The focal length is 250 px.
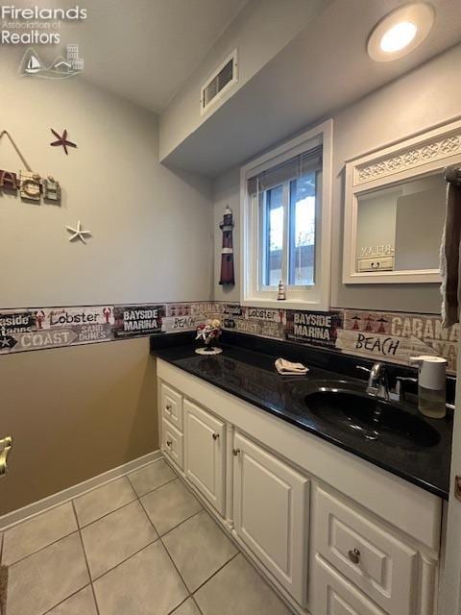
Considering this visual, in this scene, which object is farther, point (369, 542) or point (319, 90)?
point (319, 90)

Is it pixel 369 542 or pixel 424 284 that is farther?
pixel 424 284

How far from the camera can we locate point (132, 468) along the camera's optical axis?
1.78m

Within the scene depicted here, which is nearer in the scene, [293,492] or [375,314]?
[293,492]

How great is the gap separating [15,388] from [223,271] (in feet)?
4.87

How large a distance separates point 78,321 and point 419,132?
199cm

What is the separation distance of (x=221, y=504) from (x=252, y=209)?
1861mm

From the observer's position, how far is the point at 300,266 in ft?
5.36

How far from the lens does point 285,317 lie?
5.38 ft

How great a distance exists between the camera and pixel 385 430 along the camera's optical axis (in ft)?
3.42

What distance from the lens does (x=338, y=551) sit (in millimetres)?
807

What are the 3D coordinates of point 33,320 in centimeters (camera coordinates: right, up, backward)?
(-111, -7, -139)

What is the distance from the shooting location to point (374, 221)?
4.02 feet

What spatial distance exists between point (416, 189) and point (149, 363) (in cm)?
187

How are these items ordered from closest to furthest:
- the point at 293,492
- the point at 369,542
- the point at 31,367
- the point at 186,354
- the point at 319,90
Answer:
the point at 369,542
the point at 293,492
the point at 319,90
the point at 31,367
the point at 186,354

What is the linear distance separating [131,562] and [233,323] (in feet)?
4.79

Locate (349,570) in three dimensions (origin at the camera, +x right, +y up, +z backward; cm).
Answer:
(37, -83, -78)

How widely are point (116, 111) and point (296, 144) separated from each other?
120 centimetres

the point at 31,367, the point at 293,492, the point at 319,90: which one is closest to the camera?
the point at 293,492

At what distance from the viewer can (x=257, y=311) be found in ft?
5.97

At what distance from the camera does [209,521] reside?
4.56ft

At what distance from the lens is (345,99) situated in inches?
48.1

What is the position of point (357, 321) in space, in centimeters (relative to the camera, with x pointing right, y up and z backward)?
(66, -7, -129)
